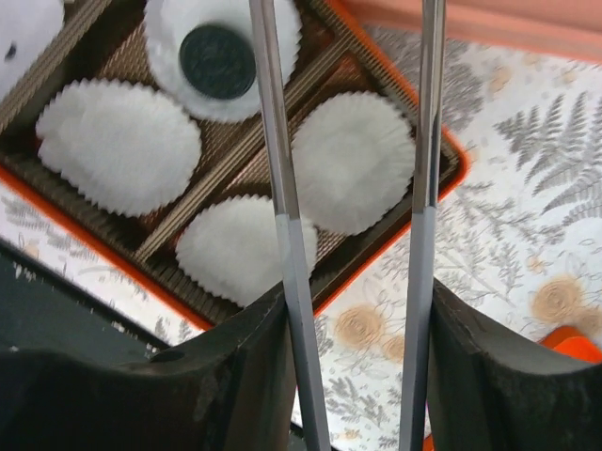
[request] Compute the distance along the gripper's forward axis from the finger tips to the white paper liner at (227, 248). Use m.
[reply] 0.100 meters
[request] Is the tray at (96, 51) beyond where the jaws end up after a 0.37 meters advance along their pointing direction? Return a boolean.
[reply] False
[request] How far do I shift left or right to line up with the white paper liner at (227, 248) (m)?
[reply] 0.099 meters left
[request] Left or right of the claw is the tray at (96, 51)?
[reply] Left
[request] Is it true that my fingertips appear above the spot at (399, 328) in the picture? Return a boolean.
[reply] True
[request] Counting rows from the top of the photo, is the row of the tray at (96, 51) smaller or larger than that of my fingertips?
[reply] Smaller
